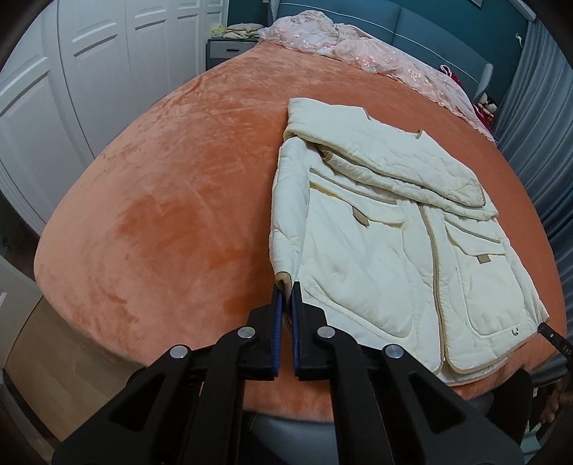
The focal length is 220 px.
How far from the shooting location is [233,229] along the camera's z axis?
25.2 cm

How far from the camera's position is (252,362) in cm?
6.6

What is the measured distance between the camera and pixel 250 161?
32.6 cm

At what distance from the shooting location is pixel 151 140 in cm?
32.0

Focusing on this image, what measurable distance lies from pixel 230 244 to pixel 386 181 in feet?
0.75

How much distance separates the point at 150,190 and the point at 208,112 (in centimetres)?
23.3

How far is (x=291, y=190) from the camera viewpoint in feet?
0.66

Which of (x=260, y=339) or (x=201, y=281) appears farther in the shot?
(x=201, y=281)

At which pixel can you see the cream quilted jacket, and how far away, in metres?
(386,228), 0.267 metres

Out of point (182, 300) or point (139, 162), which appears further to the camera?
point (139, 162)

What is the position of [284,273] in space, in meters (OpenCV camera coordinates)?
(-0.001, 0.024, 0.124)

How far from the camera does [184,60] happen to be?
104.1 cm

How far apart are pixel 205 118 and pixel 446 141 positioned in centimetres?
74.8

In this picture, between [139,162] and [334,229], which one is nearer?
[334,229]

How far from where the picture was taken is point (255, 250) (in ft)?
0.79

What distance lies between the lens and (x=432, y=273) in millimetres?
244

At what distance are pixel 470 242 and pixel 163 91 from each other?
1577 millimetres

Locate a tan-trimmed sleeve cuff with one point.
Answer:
[283, 278]

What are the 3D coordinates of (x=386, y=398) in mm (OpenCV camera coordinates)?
(33, 55, 52)

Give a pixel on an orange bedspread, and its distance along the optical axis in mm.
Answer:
[162, 200], 254 mm
